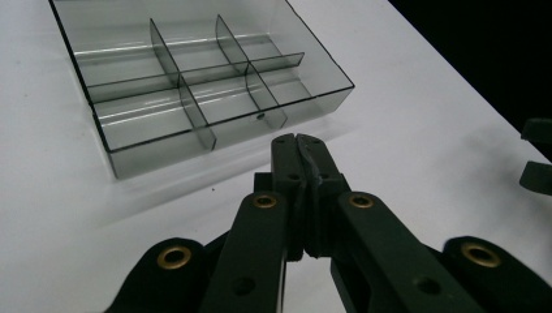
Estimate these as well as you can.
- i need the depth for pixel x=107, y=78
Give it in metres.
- 0.207 m
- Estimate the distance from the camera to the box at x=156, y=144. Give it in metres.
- 0.150 m
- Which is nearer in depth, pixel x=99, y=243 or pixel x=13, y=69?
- pixel x=99, y=243
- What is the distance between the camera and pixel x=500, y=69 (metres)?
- 0.417 m
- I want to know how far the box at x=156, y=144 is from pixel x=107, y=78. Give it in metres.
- 0.098 m
